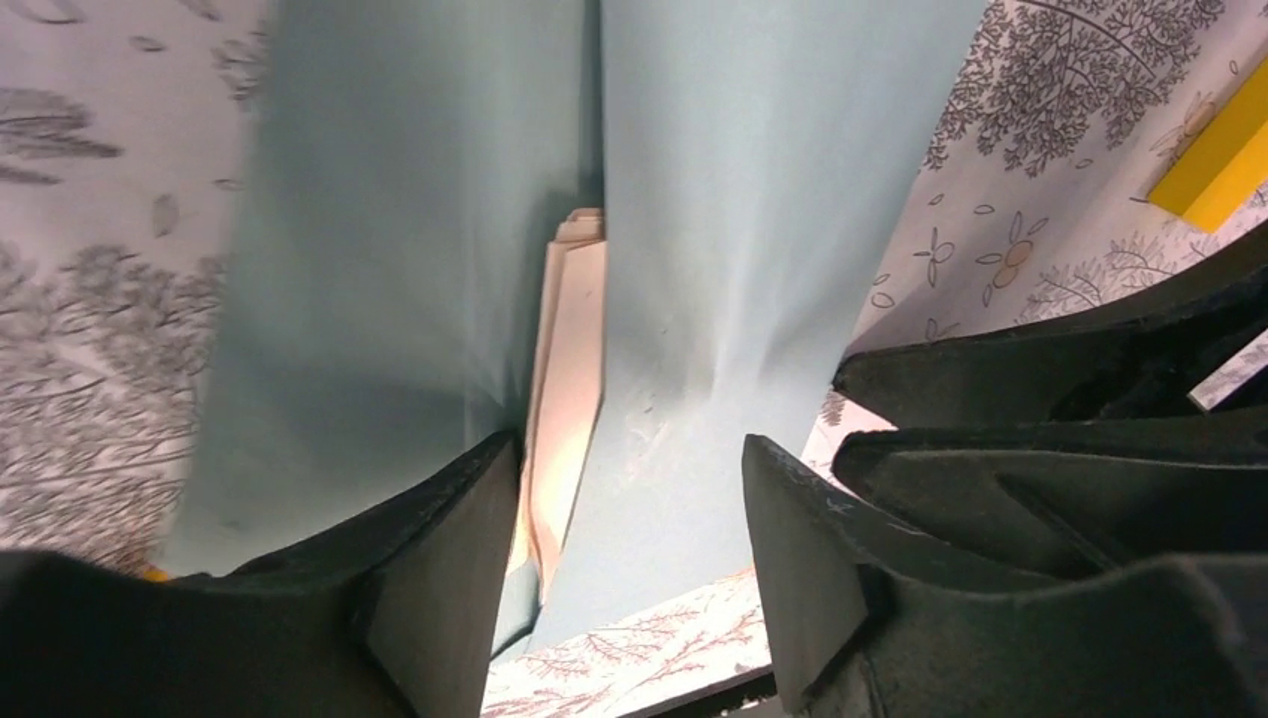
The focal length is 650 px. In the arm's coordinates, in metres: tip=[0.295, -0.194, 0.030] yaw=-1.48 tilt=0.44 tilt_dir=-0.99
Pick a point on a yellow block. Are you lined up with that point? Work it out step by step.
Yellow block: at (1217, 175)
Going straight down, the gripper lands at: (607, 409)
Error right in the picture ~ 0.184 m
Error up in the picture ~ 0.037 m
Picture right, in the arm's axes = (cos(yaw), sin(yaw)) = (cos(-1.48), sin(-1.48)) = (0.091, -0.996)
Picture up, in the arm's axes = (-sin(yaw), cos(yaw)) = (0.996, 0.091)
Move = error right * picture right + error up * picture up = 0.184 * (0.091, -0.996) + 0.037 * (0.996, 0.091) = (0.054, -0.180) m
Goal = tip + move = (0.295, -0.194) + (0.054, -0.180) = (0.349, -0.374) m
Distance to move = sqrt(0.054**2 + (-0.180)**2) = 0.188 m
Lined up (within 0.02 m)? 0.188 >= 0.02, so no
